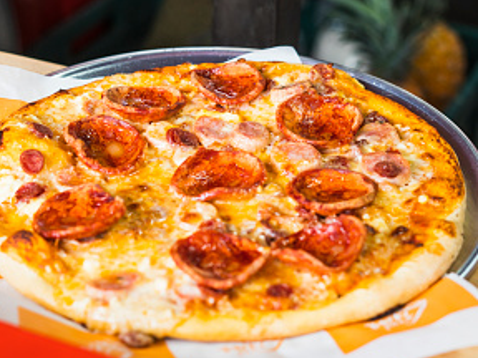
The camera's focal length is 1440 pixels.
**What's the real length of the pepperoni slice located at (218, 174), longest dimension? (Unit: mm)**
64 mm

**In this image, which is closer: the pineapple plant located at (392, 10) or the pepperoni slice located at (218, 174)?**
the pepperoni slice

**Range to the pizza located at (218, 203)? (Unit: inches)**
38.3 in

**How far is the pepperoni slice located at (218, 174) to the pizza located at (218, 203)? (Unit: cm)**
2.7 cm

